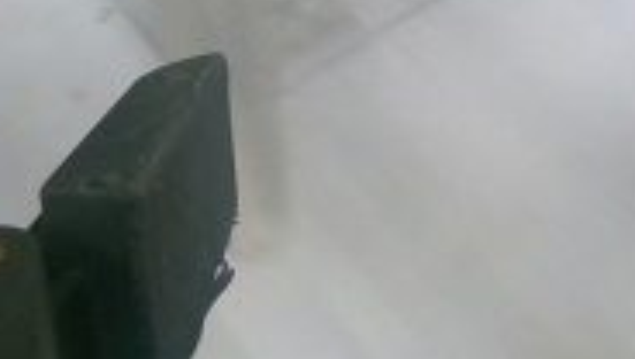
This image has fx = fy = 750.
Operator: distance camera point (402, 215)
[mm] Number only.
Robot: 220
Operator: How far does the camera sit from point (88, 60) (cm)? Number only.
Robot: 27.4
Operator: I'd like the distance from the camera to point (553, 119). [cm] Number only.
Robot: 23.4
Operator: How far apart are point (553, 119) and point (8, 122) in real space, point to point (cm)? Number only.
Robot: 17.9
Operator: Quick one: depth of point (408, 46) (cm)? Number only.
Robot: 26.0
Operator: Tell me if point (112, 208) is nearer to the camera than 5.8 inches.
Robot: Yes
